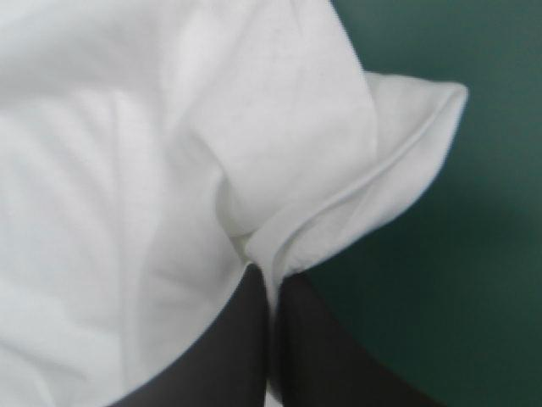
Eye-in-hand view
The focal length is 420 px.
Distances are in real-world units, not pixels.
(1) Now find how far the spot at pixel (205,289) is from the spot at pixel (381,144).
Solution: 0.090 metres
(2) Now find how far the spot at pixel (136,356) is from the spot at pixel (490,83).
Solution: 0.171 metres
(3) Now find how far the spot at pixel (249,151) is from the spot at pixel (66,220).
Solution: 0.097 metres
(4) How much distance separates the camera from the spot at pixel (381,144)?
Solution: 0.134 metres
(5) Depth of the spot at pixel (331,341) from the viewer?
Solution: 0.080 metres
